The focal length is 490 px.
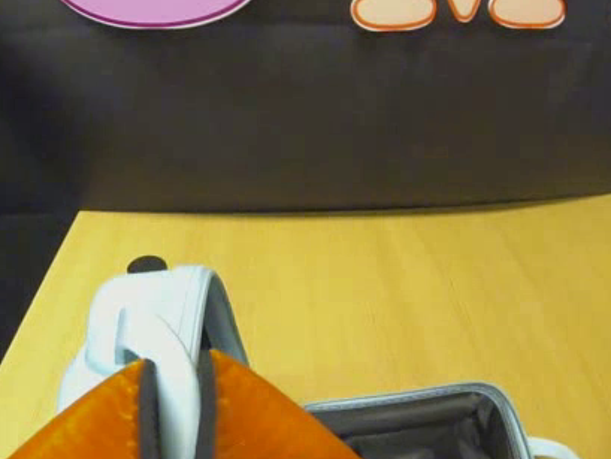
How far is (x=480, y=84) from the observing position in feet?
1.997

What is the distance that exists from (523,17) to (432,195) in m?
0.332

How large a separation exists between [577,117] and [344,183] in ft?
1.349

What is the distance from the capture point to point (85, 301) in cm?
55.0

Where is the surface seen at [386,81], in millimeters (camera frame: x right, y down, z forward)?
(111, -210, 588)

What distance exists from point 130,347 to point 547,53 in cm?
68.4

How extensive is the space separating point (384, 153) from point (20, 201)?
571mm

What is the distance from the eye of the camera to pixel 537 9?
0.541 metres

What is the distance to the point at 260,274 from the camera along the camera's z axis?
24.57 inches

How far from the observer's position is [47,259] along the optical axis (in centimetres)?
74.3

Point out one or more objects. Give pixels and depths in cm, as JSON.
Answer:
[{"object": "wooden table", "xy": [425, 296], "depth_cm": 60.9}]

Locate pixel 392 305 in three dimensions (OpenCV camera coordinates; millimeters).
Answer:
(112, 110, 594)

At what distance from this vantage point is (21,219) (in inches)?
26.94

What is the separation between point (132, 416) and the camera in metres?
0.107

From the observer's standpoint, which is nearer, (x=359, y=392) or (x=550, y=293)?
(x=359, y=392)

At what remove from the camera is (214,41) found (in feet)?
1.708

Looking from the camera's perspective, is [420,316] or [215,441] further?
[420,316]

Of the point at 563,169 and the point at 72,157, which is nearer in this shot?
the point at 72,157
